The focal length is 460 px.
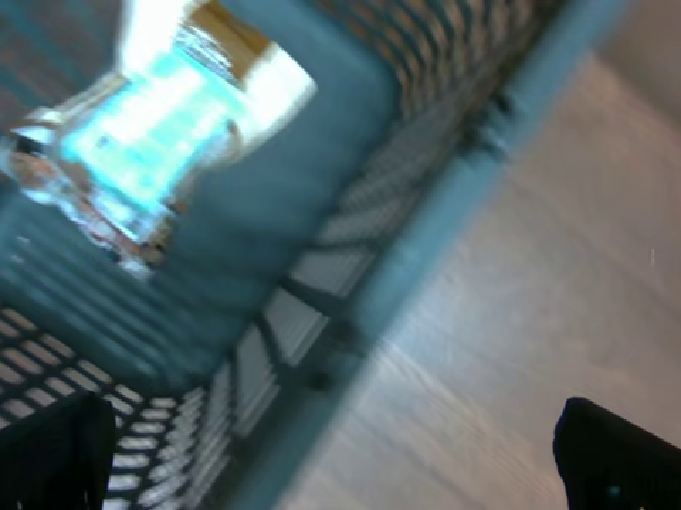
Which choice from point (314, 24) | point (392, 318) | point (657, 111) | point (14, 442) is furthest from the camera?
point (657, 111)

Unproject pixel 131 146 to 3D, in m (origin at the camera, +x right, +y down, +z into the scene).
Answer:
(-0.156, -0.081, 0.338)

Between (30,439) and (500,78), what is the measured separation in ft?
0.632

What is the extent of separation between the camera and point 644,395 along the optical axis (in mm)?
482

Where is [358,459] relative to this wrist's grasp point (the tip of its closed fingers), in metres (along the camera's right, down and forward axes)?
(0.020, 0.160, 0.340)

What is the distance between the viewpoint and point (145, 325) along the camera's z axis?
1.268 feet

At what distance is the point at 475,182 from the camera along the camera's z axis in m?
0.170

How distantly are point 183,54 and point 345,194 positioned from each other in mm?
173

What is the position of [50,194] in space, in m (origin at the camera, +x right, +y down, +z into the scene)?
(-0.226, -0.047, 0.352)

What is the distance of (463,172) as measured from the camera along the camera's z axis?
170 millimetres

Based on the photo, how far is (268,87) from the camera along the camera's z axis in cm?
38.5

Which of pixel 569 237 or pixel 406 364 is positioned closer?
pixel 406 364

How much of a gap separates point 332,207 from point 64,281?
0.235 metres

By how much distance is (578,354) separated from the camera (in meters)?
0.474

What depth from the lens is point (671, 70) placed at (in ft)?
1.543

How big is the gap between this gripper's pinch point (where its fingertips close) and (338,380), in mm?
62

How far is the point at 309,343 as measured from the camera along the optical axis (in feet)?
0.629

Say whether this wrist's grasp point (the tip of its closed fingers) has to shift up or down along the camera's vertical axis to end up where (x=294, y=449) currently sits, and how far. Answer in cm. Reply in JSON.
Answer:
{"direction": "down", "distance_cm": 3.1}

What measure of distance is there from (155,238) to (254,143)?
0.119 m

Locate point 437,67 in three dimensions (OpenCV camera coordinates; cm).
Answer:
(7.0, -13.6, 33.5)

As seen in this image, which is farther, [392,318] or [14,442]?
[392,318]

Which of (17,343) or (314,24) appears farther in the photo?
(314,24)

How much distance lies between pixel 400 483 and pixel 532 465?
136 millimetres

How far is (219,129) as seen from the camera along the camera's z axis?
35.7 cm

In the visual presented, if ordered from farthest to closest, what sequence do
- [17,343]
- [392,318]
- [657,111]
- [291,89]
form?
[657,111]
[291,89]
[17,343]
[392,318]

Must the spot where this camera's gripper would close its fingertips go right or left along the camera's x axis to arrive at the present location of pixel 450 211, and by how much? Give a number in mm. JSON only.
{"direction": "right", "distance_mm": 43}

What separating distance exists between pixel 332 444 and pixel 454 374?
13.6 centimetres
